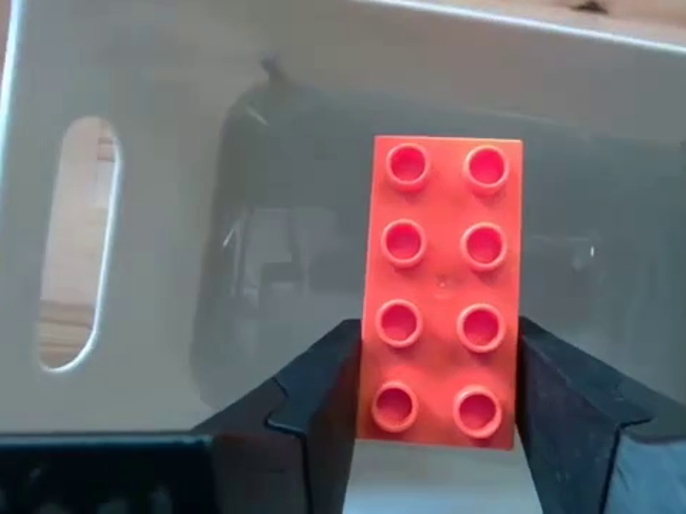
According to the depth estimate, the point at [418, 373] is 0.092 metres from the camera.
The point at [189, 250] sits 0.167 metres from the camera.
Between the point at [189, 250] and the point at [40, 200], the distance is 0.069 metres.
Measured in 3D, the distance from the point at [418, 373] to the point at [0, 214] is 0.084 metres.
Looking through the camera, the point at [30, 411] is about 0.106 metres away.
